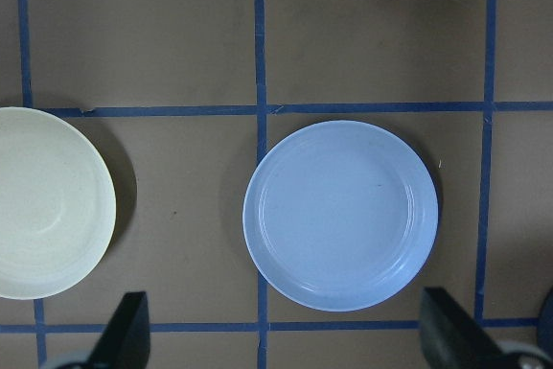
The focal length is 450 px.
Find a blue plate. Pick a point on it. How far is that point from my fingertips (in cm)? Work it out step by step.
Where the fingertips would meet: pixel (281, 299), depth ≈ 16.0 cm
Blue plate: pixel (340, 215), depth ≈ 47.8 cm
Ahead = object depth − fingertip depth = 47.8 − 16.0 = 31.8 cm
Right of the fingertips ≈ 8.7 cm
Down from the fingertips ≈ 2.4 cm
Total distance = √(ahead² + right² + down²) = √(31.8² + 8.7² + 2.4²) = 33.1 cm
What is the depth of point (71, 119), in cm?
47.4
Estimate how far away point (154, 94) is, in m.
0.47
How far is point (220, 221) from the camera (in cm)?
48.5
